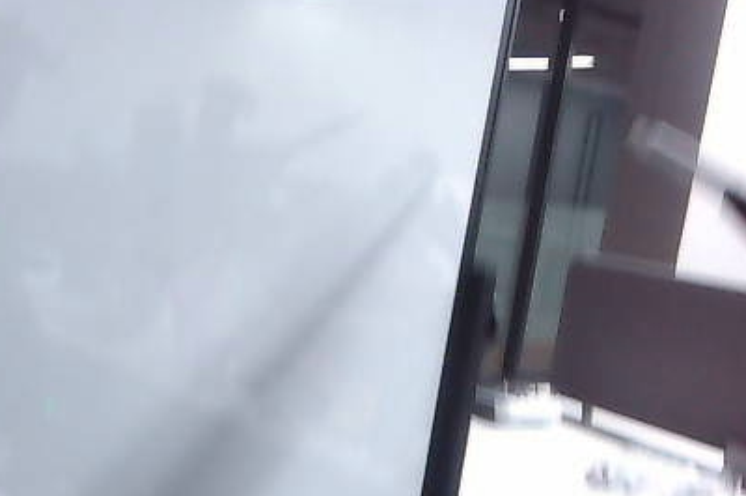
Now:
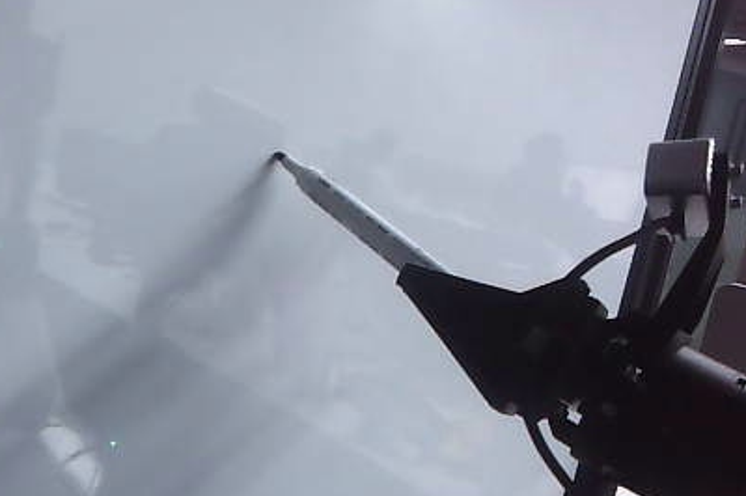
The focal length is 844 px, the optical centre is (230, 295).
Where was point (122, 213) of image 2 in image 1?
[42, 98]
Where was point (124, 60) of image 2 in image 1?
out of view
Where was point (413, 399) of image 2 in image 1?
[299, 293]
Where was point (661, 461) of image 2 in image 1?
moved
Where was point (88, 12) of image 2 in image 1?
out of view
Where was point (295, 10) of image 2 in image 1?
out of view
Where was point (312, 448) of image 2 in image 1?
[213, 329]
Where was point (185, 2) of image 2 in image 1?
out of view
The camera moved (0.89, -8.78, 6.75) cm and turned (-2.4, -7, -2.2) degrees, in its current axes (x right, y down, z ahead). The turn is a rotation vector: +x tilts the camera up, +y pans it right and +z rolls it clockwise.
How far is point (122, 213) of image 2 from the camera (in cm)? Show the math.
In image 1: (42, 98)
Lens distortion: small
Without the rotation = (42, 98) rotated by (2.4, 7, 2.2) degrees = (155, 59)
Shift in y = 59 - 213 = -154 px
Pixels from centre = 59 - 295 = -236 px
Depth = (focal length × move down - pixels from centre × move ahead) / shift = (844 × (-8.78) - (-236) × 6.75) / (-154) = (-7410.32 - (-1593)) / (-154) = -5817.32 / (-154) = 37.8 cm
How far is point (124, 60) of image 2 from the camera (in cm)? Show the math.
In image 1: out of view, so can't triangulate
Estimated depth ≈ 36.2 cm
